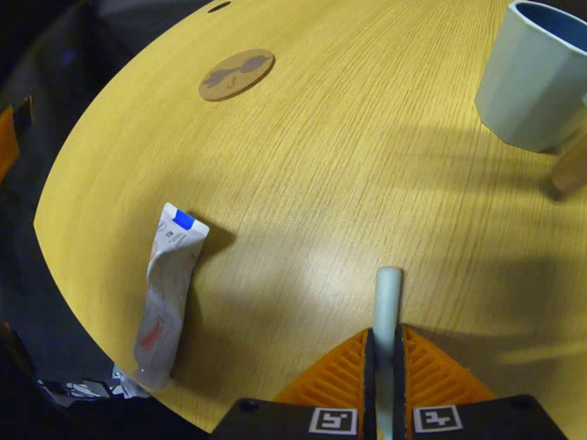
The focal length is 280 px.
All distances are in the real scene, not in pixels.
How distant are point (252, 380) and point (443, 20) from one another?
41.4 cm

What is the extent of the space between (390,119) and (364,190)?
0.064 m

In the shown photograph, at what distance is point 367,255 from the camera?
14.9cm

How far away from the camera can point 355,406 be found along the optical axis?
71 millimetres

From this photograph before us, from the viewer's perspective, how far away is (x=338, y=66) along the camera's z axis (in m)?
0.202

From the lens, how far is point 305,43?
22.9 centimetres

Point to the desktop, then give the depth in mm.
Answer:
[365,164], 165 mm

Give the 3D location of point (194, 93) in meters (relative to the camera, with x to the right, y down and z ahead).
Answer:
(-0.123, -0.153, 0.259)

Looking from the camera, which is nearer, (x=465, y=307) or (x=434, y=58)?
(x=465, y=307)

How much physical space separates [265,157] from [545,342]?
0.775 feet

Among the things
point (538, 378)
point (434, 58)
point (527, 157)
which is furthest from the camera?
point (434, 58)

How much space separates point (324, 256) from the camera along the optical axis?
0.158 meters

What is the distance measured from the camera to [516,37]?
0.071 metres

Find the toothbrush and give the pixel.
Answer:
(387,296)

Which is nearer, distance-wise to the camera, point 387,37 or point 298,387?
point 298,387

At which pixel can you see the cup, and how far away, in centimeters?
(544,79), 7.2 centimeters

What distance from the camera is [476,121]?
146 mm

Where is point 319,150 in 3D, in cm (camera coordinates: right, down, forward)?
(1.6, -5.3, 18.0)

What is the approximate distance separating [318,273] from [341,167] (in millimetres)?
76

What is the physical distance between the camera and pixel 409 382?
7.9 centimetres
